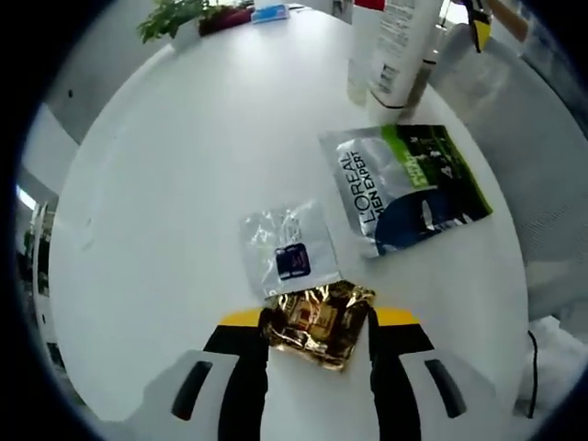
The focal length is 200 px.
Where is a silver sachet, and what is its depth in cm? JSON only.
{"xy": [289, 250], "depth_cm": 13.7}
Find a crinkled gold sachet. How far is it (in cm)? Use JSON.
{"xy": [319, 322], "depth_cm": 12.0}
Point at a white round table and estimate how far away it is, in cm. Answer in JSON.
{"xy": [184, 183], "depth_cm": 15.9}
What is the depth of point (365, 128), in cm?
17.1
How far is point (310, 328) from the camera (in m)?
0.118
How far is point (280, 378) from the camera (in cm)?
10.7
